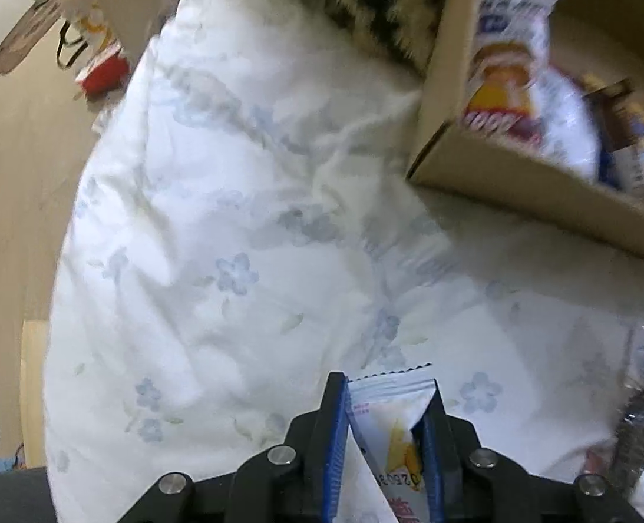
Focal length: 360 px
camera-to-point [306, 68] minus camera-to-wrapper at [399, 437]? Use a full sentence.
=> Point [306, 68] is more remote from the camera than the wrapper at [399, 437] by 127 millimeters.
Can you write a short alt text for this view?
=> A robot gripper holds a small snack-style packet above white floral bedding, with an open cardboard box nearby.
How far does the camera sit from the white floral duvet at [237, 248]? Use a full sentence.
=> From the lens, the white floral duvet at [237, 248] is about 179 millimeters away.
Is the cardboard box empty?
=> No, it has several packaged items in it.
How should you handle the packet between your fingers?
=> Hold it with a light but steady grip so it doesn't slip, and avoid squeezing hard enough to crush what's inside or burst the packet.
